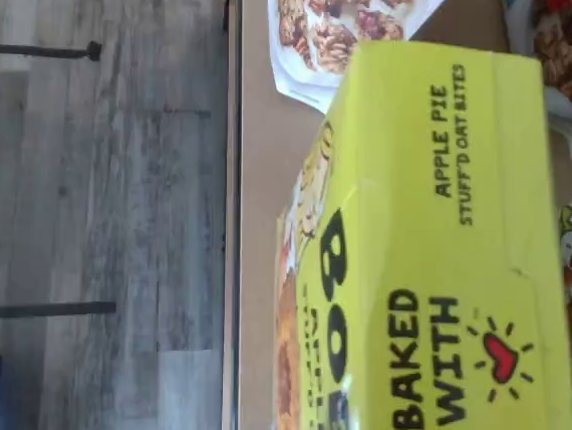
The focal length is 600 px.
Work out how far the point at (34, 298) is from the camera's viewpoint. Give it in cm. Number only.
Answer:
95.7
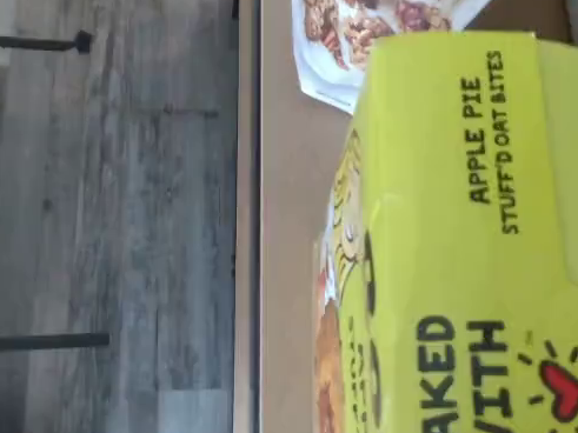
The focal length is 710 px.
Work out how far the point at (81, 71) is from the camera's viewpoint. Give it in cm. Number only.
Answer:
110.4
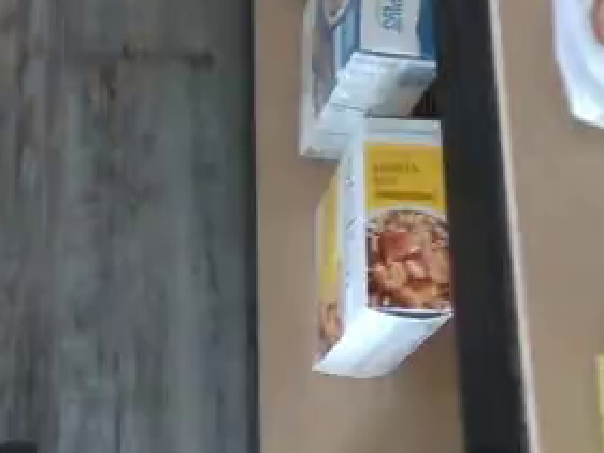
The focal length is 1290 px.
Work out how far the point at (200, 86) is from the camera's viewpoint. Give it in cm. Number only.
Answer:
113.9
